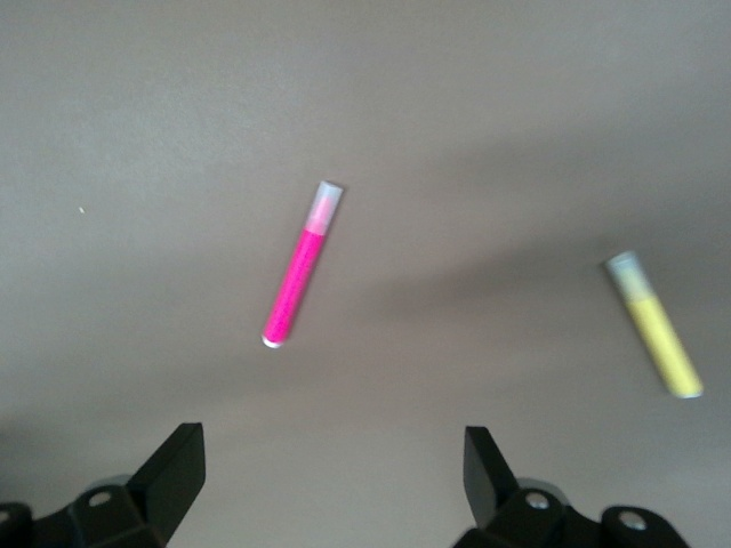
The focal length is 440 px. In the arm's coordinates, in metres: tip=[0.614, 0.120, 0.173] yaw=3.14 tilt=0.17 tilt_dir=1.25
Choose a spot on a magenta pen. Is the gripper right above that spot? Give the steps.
Magenta pen: at (313, 234)
Where the gripper would land: (364, 289)
Gap right in the picture ≈ -0.035 m
Gap up in the picture ≈ 0.045 m
Picture right, in the arm's axes = (cos(yaw), sin(yaw)) = (cos(3.14), sin(3.14)) = (-1.000, 0.002)
Picture up, in the arm's axes = (-sin(yaw), cos(yaw)) = (-0.002, -1.000)
Move = gap right · picture right + gap up · picture up = -0.035 · (-1.000, 0.002) + 0.045 · (-0.002, -1.000) = (0.035, -0.045) m
Goal = tip + move = (0.614, 0.120) + (0.035, -0.045) = (0.649, 0.075) m
Length of the move = √(0.035² + (-0.045)²) = 0.057 m
Lined up (within 0.02 m)? 0.057 ≥ 0.02, so no
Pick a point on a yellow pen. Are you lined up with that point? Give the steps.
Yellow pen: at (645, 308)
Where the gripper would land: (364, 289)
Gap right in the picture ≈ 0.210 m
Gap up in the picture ≈ -0.013 m
Picture right, in the arm's axes = (cos(yaw), sin(yaw)) = (cos(3.14), sin(3.14)) = (-1.000, 0.002)
Picture up, in the arm's axes = (-sin(yaw), cos(yaw)) = (-0.002, -1.000)
Move = gap right · picture right + gap up · picture up = 0.210 · (-1.000, 0.002) + (-0.013) · (-0.002, -1.000) = (-0.210, 0.013) m
Goal = tip + move = (0.614, 0.120) + (-0.210, 0.013) = (0.404, 0.133) m
Length of the move = √((-0.210)² + 0.013²) = 0.210 m
Lined up (within 0.02 m)? 0.210 ≥ 0.02, so no
